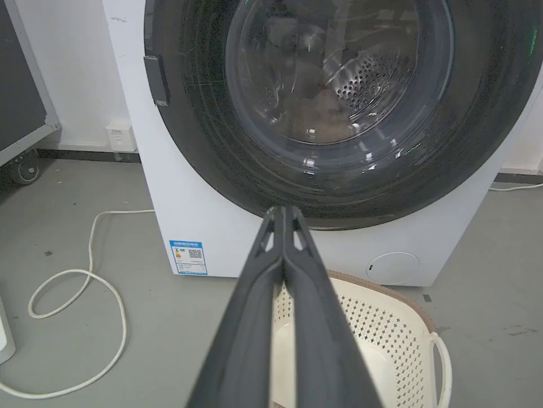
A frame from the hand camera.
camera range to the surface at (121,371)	0.53 metres
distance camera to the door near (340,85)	0.42 metres
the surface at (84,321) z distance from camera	0.61 metres
